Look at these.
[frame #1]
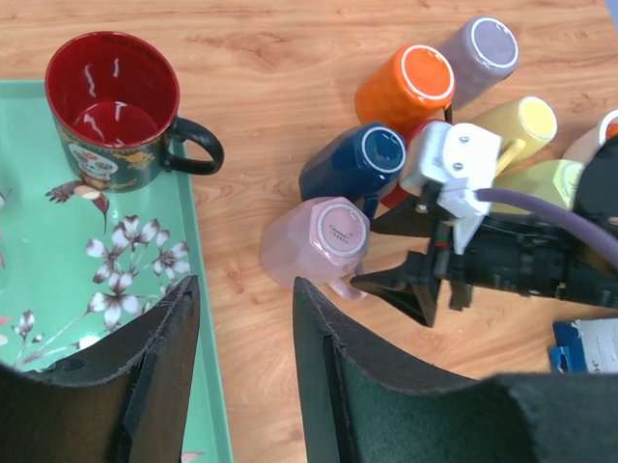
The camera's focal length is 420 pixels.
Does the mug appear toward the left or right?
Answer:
Left.
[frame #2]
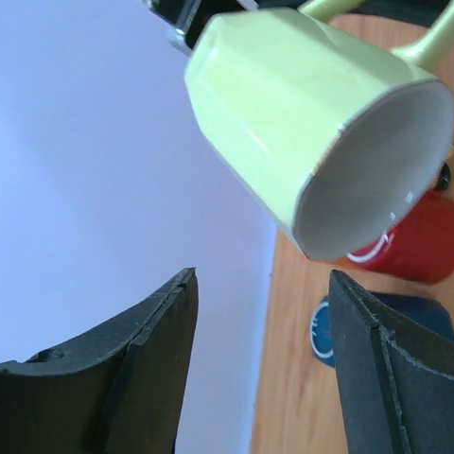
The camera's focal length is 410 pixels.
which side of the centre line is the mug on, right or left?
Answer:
Right.
